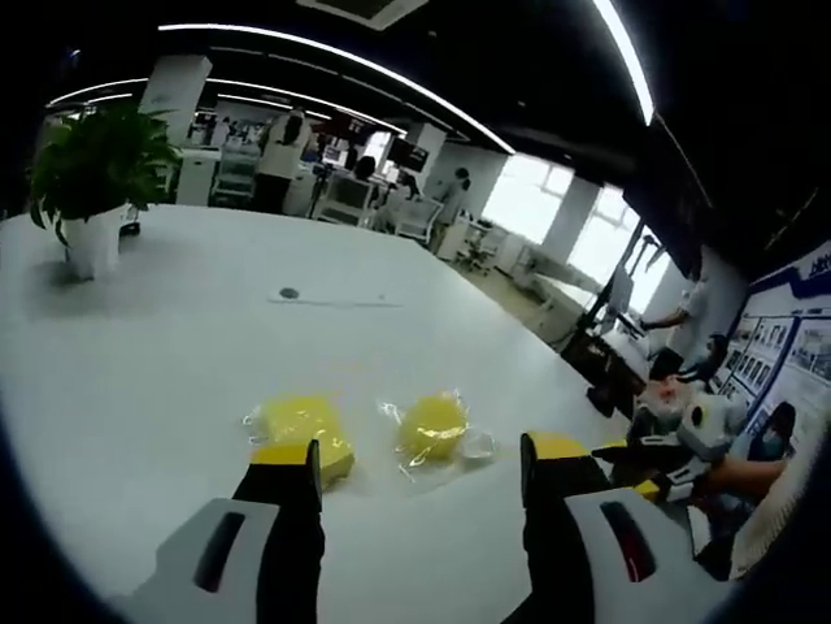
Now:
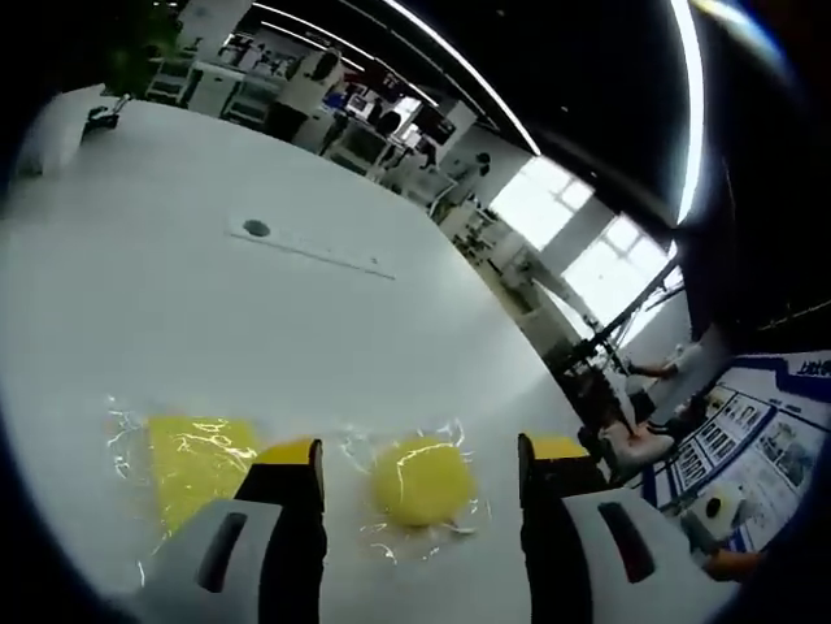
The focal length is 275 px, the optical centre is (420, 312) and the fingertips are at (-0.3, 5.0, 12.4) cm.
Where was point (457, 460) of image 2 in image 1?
[460, 411]
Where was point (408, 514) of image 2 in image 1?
[429, 445]
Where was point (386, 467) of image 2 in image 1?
[411, 419]
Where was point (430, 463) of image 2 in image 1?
[440, 413]
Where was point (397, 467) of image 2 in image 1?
[418, 419]
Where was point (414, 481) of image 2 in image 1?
[431, 427]
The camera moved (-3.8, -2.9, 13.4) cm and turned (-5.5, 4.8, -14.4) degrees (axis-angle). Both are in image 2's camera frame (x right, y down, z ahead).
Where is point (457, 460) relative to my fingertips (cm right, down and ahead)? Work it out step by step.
Match in image 1: (460, 411)
Lens distortion: too large to triangulate
Depth by eye ≈ 21.5 cm
Right of the camera ≈ 3.3 cm
Down from the camera ≈ 13.0 cm
From the fingertips = (right, down, depth) − fingertips = (3.3, 13.0, 21.5) − (-0.3, 5.0, 12.4) = (3.6, 8.0, 9.1) cm
Between the fingers? no
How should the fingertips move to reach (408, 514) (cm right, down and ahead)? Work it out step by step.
Match in image 1: (429, 445)
Lens distortion: too large to triangulate
Depth by eye ≈ 16.2 cm
Right of the camera ≈ -0.9 cm
Down from the camera ≈ 14.8 cm
From the fingertips = (right, down, depth) − fingertips = (-0.9, 14.8, 16.2) − (-0.3, 5.0, 12.4) = (-0.6, 9.8, 3.8) cm
Between the fingers? no
